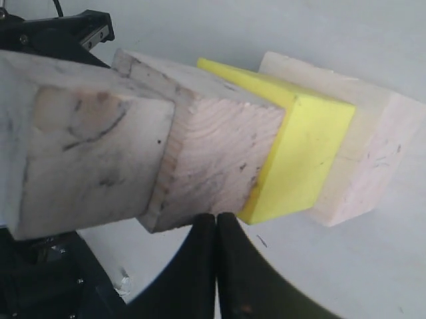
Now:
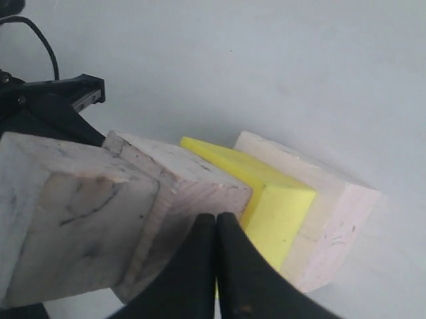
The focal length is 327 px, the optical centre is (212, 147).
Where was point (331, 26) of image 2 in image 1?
out of view
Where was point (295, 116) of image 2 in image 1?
[325, 34]
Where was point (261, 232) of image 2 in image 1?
[295, 154]
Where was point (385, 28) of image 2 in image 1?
out of view
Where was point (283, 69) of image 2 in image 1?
out of view
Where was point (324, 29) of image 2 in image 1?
out of view
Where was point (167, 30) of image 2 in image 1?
out of view
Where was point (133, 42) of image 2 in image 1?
out of view
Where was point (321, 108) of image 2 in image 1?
[355, 19]
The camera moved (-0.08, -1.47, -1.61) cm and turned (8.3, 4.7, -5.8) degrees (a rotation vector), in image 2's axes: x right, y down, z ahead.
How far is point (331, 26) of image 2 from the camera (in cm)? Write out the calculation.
Match in image 1: out of view, so can't triangulate
Depth by eye ≈ 28.5 cm
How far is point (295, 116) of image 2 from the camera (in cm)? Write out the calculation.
Match in image 1: (325, 34)
Lens distortion: small
With the camera's turn undone = (325, 34) rotated by (-8.3, -4.7, 5.8) degrees = (300, 97)
Disparity in y = 97 − 116 = -19 px
Pixels from centre = 97 − 147 = -50 px
Depth = (focal length × move down − pixels from centre × move ahead) ÷ disparity = (327 × (-1.47) − (-50) × (-1.61)) ÷ (-19) = (-480.69 − 80.5) ÷ (-19) = -561.19 ÷ (-19) = 29.5 cm
